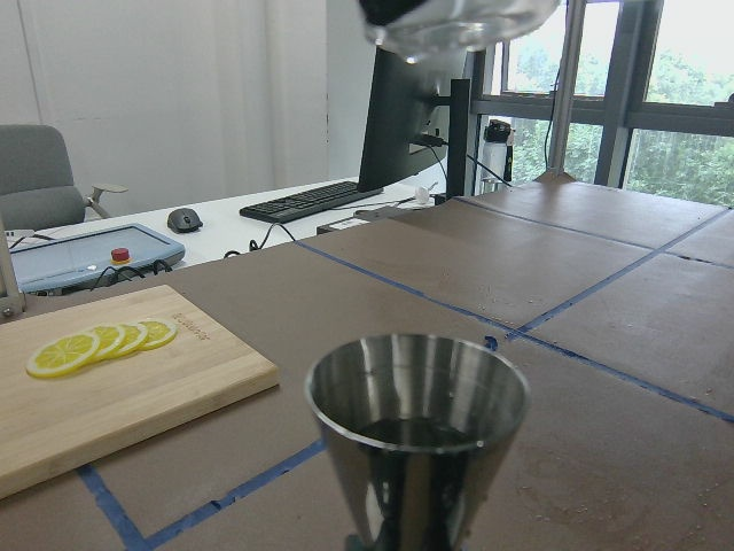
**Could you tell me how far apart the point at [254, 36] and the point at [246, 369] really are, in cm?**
About 238.0 cm.

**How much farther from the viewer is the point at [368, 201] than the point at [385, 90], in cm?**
About 54.6 cm.

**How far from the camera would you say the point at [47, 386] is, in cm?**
About 42.2 cm.

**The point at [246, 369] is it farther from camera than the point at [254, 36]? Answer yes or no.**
No.

